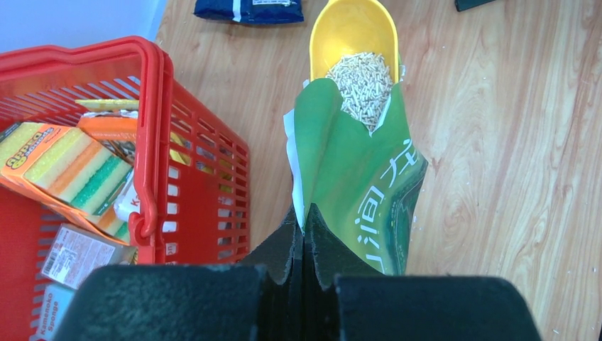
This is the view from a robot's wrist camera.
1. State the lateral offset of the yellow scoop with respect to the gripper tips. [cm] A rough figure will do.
It comes to 3 centimeters to the right.
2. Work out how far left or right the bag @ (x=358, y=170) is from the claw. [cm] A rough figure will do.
Just about 3 centimeters to the right.
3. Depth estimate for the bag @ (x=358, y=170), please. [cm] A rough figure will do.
I'd estimate 19 centimeters.
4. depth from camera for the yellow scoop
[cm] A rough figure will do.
21 centimeters or so.
